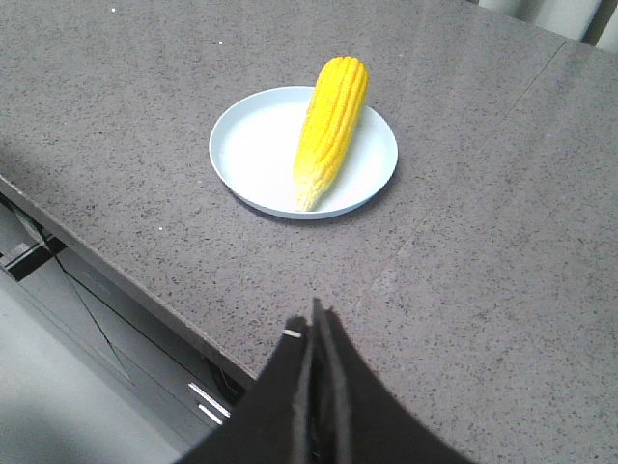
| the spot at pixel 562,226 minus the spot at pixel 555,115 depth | -11 centimetres |
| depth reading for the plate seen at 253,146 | 49 centimetres |
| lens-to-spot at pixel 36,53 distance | 57 centimetres |
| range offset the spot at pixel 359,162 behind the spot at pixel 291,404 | 40 centimetres |
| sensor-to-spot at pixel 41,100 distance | 52 centimetres |
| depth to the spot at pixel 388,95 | 56 centimetres |
